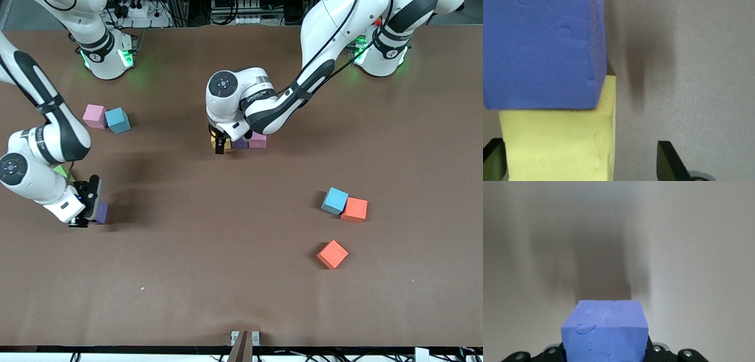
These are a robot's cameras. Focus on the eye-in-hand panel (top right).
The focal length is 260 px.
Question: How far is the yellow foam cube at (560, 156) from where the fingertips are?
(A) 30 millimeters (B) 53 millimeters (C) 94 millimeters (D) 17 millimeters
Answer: (A) 30 millimeters

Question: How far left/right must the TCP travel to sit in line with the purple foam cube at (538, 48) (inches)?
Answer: 0.7 inches left.

